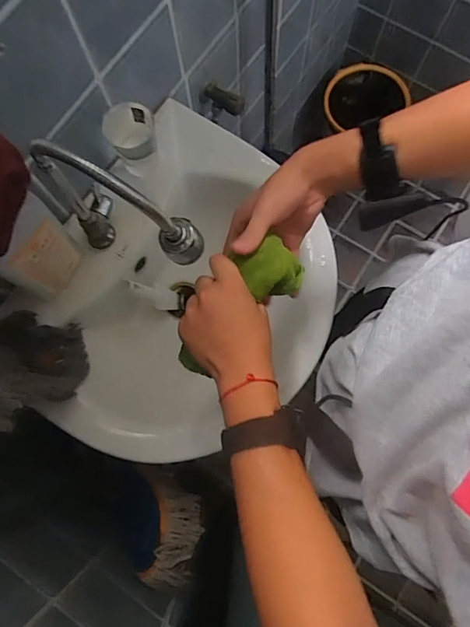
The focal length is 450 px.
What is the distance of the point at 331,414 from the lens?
0.47 m

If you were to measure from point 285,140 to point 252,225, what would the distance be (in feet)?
3.63

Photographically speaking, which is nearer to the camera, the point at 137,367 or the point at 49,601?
the point at 49,601

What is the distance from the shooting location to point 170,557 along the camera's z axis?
730 mm

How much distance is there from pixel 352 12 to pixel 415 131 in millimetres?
1151

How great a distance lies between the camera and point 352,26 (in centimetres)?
135.4

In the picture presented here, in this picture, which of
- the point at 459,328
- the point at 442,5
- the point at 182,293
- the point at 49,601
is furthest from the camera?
the point at 442,5

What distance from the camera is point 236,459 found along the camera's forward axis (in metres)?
0.39

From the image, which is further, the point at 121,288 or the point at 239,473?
the point at 121,288

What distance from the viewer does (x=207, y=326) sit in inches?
17.02

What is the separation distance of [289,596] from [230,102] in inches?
30.89

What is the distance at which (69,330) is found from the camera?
2.194 feet

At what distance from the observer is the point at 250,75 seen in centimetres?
93.1

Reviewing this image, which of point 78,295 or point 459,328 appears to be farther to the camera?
point 78,295

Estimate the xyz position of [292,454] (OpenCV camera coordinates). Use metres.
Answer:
(0.050, 0.121, 0.381)

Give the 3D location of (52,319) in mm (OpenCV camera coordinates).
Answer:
(-275, 9, 673)

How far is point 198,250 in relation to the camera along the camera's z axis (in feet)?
1.77

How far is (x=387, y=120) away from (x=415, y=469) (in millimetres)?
315

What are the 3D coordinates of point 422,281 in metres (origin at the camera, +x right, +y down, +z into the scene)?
(0.150, -0.025, 0.355)

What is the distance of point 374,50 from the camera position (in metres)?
1.39

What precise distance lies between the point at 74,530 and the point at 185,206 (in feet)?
1.87

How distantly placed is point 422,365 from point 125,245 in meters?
0.50

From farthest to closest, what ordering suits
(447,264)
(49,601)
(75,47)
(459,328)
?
(49,601) → (75,47) → (447,264) → (459,328)
